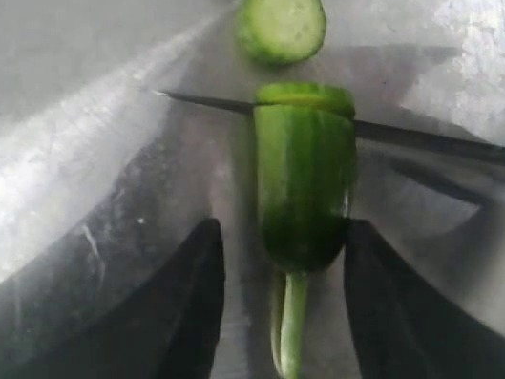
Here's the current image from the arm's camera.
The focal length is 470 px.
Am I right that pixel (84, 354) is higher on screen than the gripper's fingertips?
No.

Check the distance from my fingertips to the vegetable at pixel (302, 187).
2 centimeters.

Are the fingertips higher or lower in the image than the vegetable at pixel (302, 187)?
Lower.

